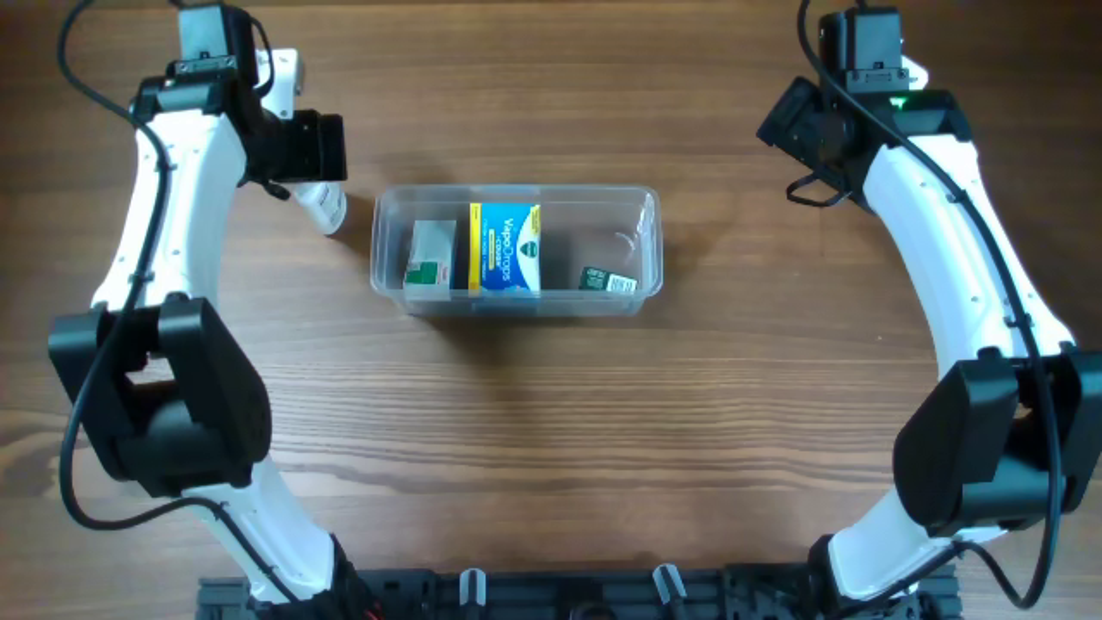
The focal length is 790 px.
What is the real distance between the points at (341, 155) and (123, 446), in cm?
38.6
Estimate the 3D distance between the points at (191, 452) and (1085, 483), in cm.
54.0
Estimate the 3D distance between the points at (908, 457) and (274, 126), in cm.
58.0
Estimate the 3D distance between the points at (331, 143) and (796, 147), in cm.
45.3
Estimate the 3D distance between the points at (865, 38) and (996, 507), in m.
0.36
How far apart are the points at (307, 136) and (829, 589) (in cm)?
64.1
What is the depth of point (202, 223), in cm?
52.1
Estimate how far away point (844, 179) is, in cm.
74.2
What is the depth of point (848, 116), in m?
0.57
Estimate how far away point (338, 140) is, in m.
0.78
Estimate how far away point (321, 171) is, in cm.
76.4
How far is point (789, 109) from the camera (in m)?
0.76
